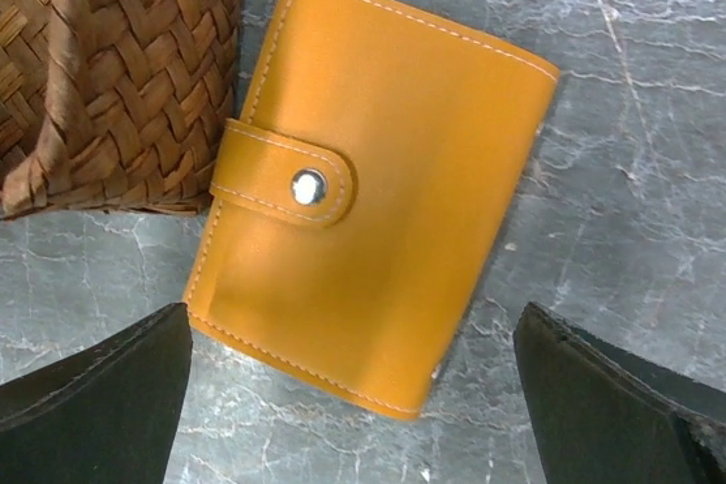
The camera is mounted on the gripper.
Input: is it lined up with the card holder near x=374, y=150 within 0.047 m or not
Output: yes
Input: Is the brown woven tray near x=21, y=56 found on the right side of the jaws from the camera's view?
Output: no
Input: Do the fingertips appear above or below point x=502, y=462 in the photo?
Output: above
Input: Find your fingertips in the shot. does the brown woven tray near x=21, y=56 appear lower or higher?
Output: higher
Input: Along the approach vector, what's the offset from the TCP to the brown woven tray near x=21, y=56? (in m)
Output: 0.083 m
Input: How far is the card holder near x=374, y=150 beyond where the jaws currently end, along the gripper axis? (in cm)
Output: 3.2 cm
